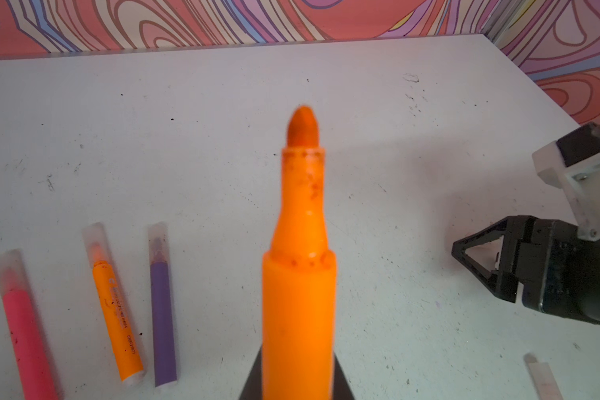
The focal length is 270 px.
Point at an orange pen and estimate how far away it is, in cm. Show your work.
Location: (93, 235)
Edge pixels: (91, 225), (134, 384)
Span in pixels = √((134 − 91)² + (384 − 225)²) = 165 px
Actual span ≈ 14.6 cm
Depth = focal length × actual span / span in pixels = 270 × 14.6 / 165 = 23.9 cm
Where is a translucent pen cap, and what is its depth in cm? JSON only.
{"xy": [9, 263], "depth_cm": 23.2}
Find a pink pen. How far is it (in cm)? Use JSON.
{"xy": [38, 385], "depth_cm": 19.2}
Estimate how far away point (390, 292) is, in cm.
27.5
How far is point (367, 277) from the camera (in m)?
0.280
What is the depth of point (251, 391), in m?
0.072
